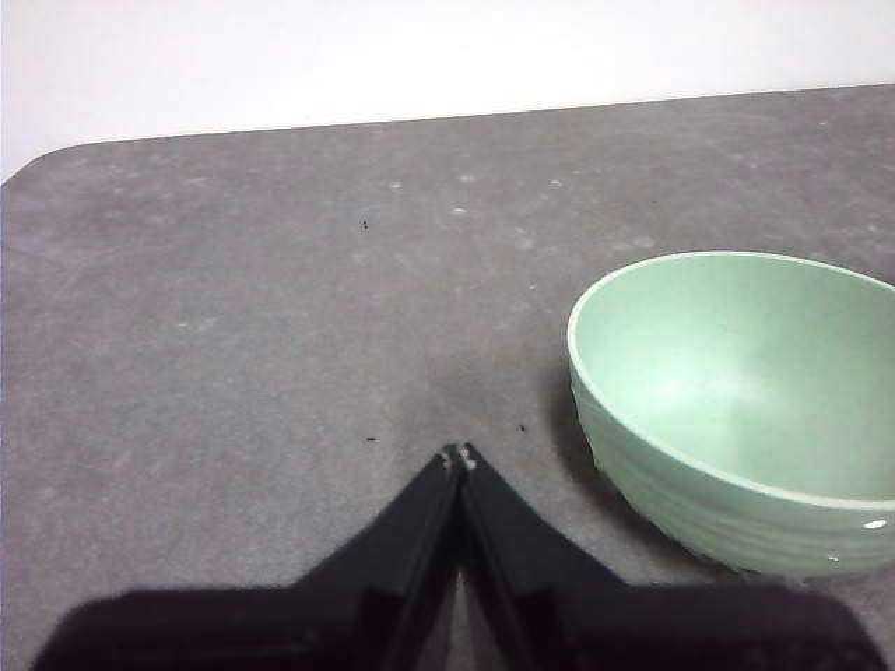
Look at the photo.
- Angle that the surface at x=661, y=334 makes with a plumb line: 19°
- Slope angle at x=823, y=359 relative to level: 65°
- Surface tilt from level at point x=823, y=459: 36°
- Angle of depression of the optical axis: 35°
